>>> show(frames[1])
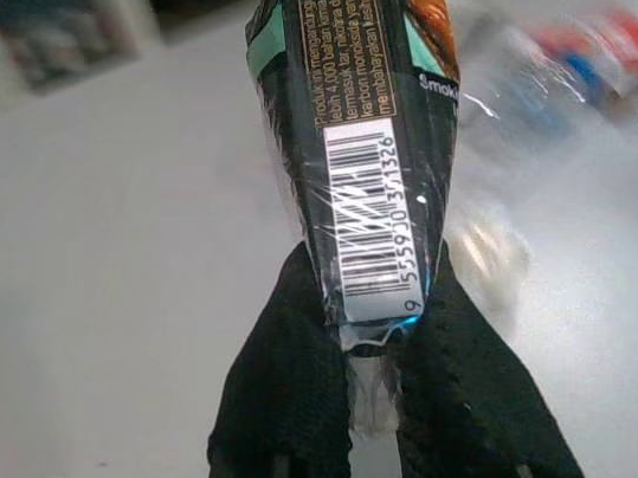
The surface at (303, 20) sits 8.1 centimeters from the camera.
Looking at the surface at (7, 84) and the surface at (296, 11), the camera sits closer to the surface at (296, 11).
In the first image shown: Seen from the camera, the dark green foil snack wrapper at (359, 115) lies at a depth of 7.2 centimeters.
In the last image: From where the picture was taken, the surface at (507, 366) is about 6.3 centimeters away.
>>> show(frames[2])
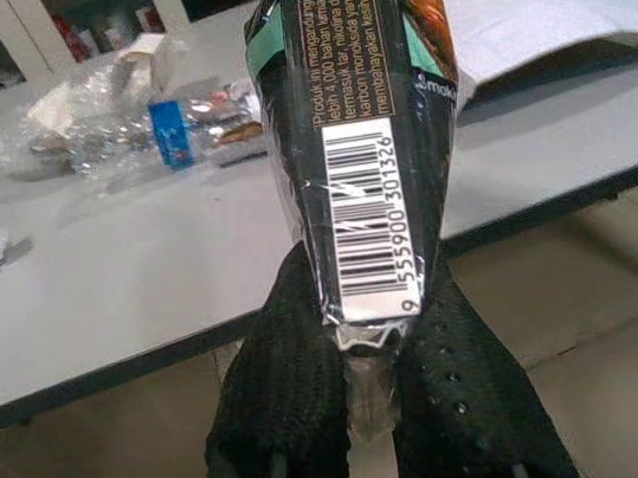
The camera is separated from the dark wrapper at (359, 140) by 7.2 centimeters.
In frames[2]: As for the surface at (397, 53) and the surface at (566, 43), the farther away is the surface at (566, 43).
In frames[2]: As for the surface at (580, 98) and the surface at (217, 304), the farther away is the surface at (580, 98).
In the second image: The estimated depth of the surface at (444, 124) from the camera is 7.6 centimeters.
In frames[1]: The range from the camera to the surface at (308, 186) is 7.1 centimeters.
